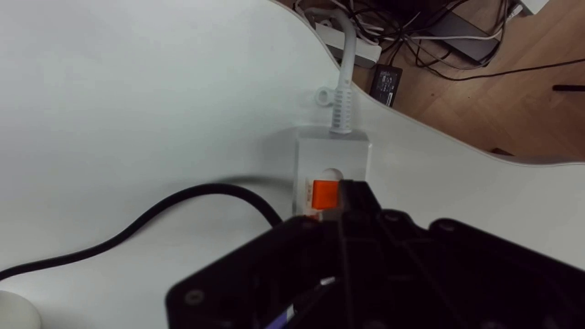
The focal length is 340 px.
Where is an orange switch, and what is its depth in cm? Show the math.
Location: (323, 186)
Opposite edges: (324, 209), (325, 180)
Span in pixels = sqrt((325 - 324)**2 + (209 - 180)**2) = 29 px
Actual span ~ 2.0 cm
Distance = focal length * actual span / span in pixels = 340 * 2.0 / 29 = 23.4 cm
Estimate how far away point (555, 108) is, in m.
1.023
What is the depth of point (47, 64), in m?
0.233
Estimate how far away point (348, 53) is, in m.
0.232
